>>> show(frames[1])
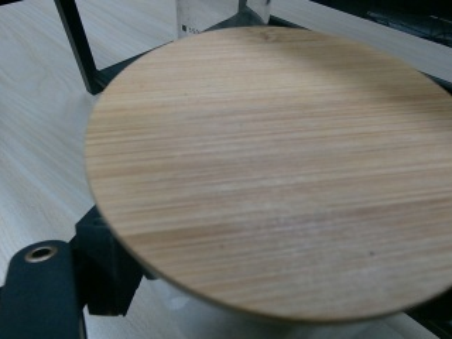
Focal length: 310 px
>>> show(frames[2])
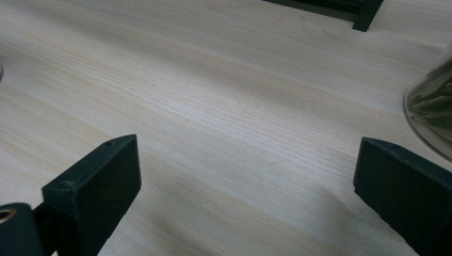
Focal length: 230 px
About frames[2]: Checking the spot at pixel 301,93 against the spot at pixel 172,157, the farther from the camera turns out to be the spot at pixel 301,93.
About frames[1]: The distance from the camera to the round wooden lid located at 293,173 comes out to 6.5 centimeters.
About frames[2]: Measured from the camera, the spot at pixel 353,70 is 14.7 centimeters away.
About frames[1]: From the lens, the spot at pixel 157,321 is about 13.9 centimeters away.
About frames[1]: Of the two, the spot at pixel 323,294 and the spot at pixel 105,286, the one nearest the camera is the spot at pixel 323,294.
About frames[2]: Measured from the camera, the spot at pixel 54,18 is 19.1 centimeters away.
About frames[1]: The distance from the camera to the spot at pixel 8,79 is 26.3 centimeters.
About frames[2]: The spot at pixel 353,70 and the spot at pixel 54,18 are 23.4 centimeters apart.
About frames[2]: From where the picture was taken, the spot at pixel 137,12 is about 19.2 centimeters away.
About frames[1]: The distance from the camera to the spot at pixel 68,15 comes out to 20.5 centimeters.
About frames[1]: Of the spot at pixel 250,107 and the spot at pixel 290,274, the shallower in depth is the spot at pixel 290,274.
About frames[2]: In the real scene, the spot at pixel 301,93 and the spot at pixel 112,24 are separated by 15.6 centimeters, point to point.
